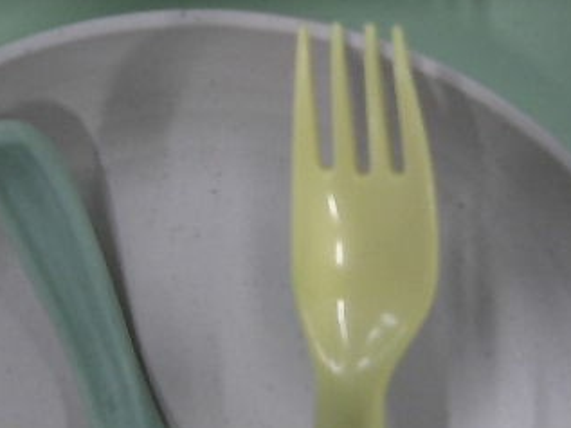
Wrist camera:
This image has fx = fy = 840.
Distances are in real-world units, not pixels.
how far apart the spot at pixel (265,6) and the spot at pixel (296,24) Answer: approximately 0.9 inches
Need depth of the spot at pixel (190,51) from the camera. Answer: approximately 6.3 inches
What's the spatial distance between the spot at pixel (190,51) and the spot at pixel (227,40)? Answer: approximately 0.3 inches
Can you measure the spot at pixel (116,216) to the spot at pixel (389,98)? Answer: approximately 2.5 inches
